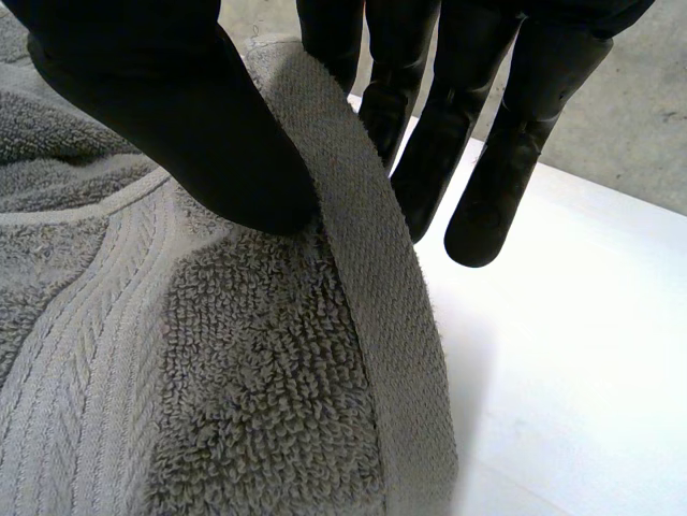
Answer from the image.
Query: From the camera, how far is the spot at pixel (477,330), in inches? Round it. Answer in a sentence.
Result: From where the picture was taken, the spot at pixel (477,330) is about 14 in away.
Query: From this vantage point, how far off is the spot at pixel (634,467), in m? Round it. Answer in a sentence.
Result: The distance between the lens and the spot at pixel (634,467) is 0.30 m.
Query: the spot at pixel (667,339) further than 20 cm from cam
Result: Yes
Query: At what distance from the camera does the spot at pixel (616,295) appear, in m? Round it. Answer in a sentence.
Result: The camera sees the spot at pixel (616,295) at a depth of 0.43 m.
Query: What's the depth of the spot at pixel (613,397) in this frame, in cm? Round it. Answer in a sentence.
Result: The distance between the lens and the spot at pixel (613,397) is 34 cm.
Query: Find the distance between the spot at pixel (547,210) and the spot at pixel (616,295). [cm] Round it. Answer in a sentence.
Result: Measured in 3D, the distance from the spot at pixel (547,210) to the spot at pixel (616,295) is 13 cm.
